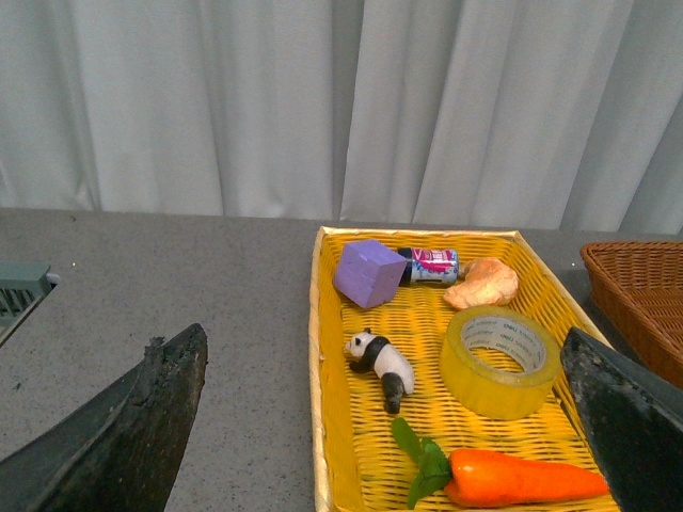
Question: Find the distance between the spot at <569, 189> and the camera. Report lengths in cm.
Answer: 72.1

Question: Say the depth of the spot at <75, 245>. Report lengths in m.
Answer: 0.623

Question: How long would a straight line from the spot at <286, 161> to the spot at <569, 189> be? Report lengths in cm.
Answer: 47.9

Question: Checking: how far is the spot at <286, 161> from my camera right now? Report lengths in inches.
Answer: 26.3

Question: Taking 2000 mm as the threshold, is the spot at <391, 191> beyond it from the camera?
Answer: Nope.

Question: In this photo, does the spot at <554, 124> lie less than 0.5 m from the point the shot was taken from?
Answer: Nope.

